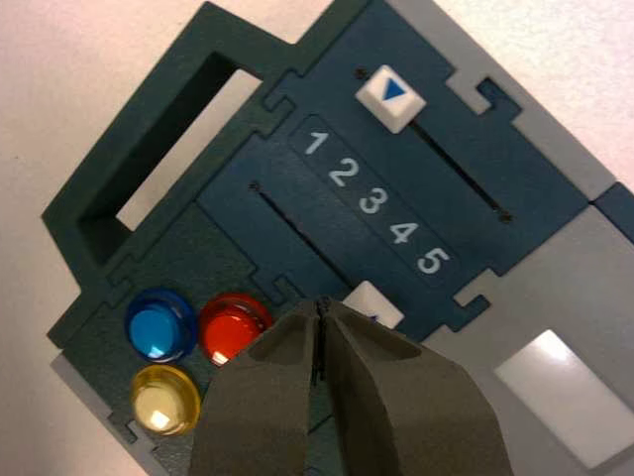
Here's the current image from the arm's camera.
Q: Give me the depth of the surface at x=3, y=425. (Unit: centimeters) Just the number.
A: 30.7
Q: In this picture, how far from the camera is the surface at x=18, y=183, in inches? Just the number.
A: 10.8
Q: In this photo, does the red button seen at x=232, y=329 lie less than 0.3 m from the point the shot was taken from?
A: yes
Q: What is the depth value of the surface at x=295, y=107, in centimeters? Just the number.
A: 15.2
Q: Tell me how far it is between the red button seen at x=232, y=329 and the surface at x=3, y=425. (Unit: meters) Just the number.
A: 0.277
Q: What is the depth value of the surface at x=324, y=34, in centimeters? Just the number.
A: 14.7
